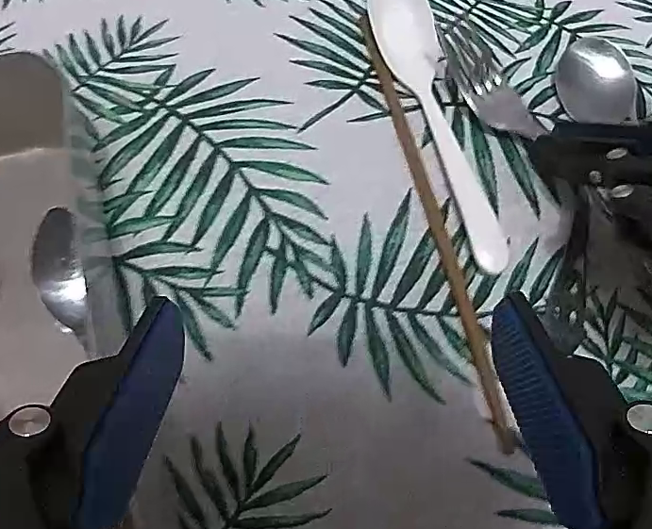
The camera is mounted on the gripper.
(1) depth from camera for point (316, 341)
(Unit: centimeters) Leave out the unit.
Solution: 20.0
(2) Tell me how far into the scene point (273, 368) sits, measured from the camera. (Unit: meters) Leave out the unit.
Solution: 0.195
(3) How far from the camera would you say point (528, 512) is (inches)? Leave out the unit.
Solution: 6.9
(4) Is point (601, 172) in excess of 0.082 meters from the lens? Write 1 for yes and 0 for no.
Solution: 1
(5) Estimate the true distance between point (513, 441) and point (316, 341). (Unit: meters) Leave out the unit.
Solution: 0.077
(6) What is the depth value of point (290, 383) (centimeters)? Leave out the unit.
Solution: 19.3
